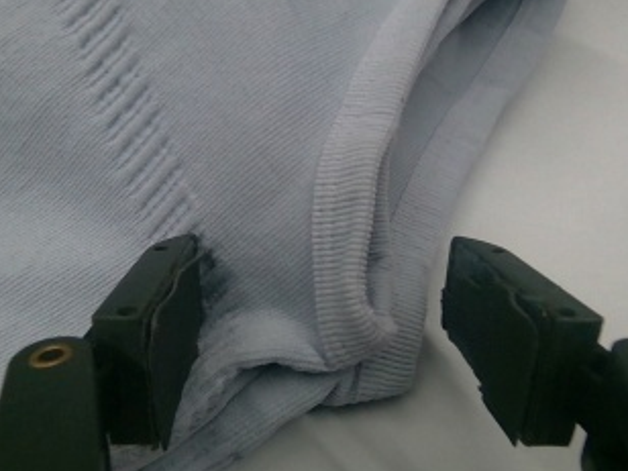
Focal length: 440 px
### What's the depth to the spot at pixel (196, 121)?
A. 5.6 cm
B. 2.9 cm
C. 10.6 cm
C. 10.6 cm

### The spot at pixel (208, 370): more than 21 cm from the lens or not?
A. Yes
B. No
B. No

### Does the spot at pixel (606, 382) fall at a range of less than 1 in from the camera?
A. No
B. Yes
A. No

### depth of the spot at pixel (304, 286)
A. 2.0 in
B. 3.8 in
B. 3.8 in

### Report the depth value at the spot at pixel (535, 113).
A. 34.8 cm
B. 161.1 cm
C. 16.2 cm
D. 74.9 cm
C. 16.2 cm

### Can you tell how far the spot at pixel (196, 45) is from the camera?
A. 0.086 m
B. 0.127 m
B. 0.127 m

